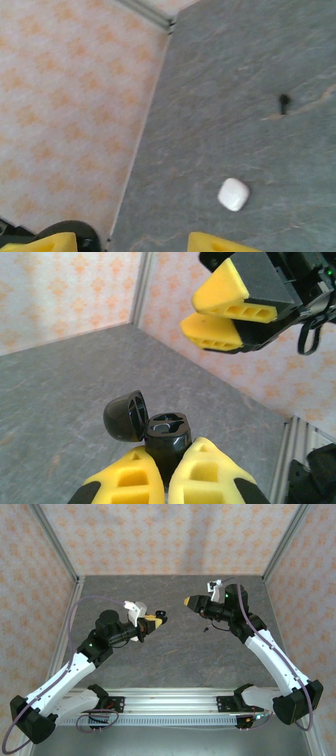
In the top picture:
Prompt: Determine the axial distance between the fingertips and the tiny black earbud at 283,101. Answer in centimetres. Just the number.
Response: 34.5

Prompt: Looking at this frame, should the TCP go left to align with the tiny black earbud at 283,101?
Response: no

